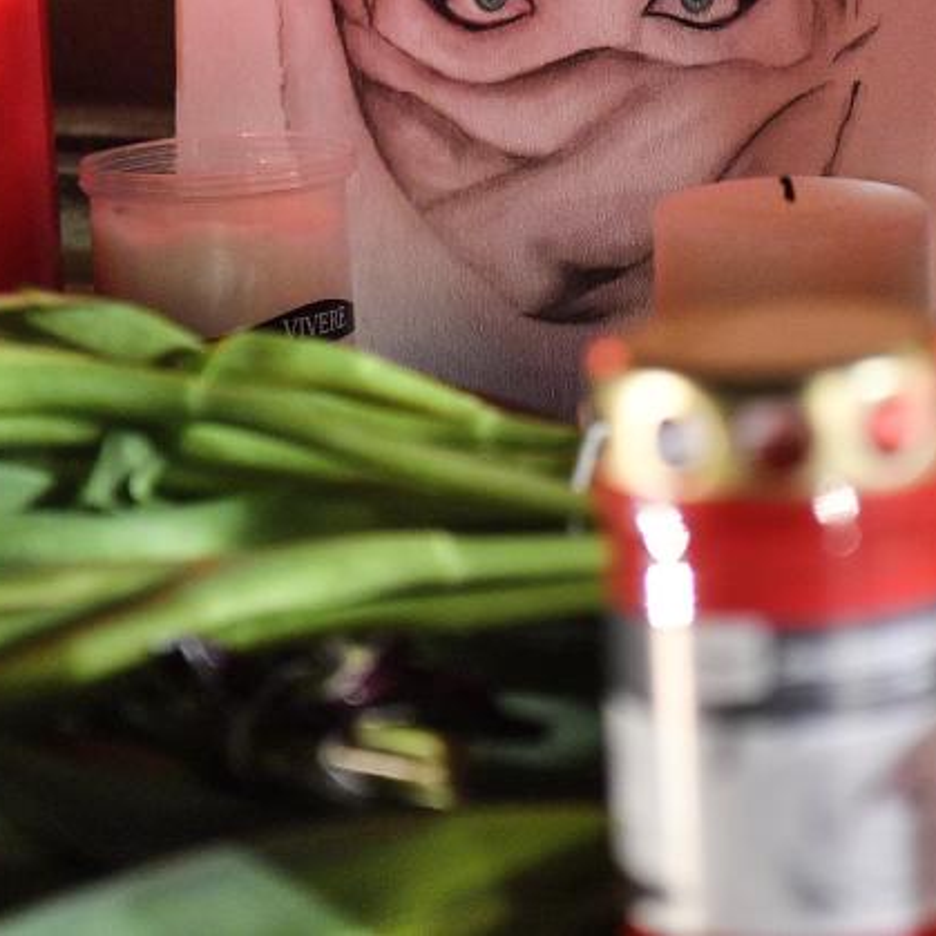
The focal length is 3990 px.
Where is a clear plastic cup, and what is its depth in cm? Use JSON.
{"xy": [226, 231], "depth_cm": 86.6}
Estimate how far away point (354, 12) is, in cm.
95.6
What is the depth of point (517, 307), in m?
0.947
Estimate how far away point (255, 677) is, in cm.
69.3
